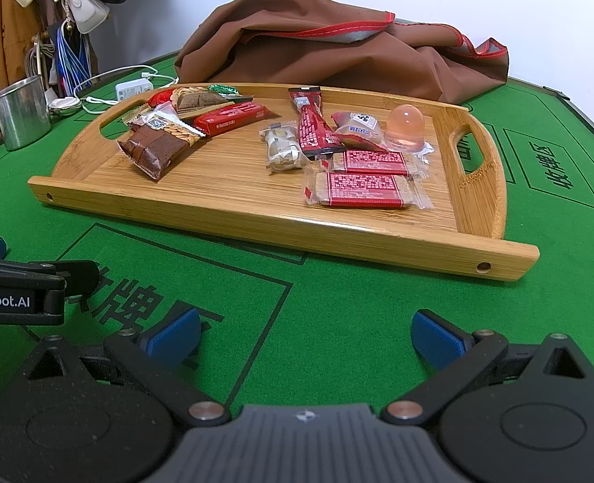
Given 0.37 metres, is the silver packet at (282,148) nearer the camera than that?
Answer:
Yes.
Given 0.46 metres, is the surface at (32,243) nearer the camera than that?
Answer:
Yes.
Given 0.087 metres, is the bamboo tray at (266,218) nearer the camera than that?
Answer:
No.
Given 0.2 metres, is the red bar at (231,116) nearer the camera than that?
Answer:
No.
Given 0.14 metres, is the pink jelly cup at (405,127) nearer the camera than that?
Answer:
No.
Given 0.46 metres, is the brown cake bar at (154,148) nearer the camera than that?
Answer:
Yes.
